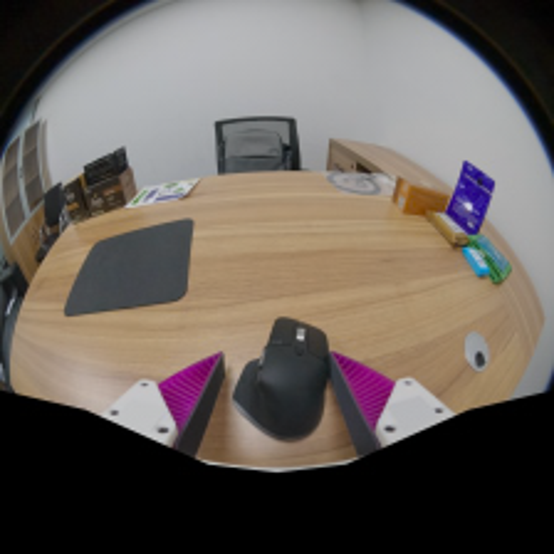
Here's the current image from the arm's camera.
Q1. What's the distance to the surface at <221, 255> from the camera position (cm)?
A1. about 31.8 cm

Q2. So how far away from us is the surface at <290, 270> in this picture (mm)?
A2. about 298 mm

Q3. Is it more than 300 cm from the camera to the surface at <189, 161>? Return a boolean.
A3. false

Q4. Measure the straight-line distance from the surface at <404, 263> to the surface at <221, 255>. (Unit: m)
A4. about 0.296 m

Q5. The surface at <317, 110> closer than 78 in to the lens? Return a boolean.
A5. true

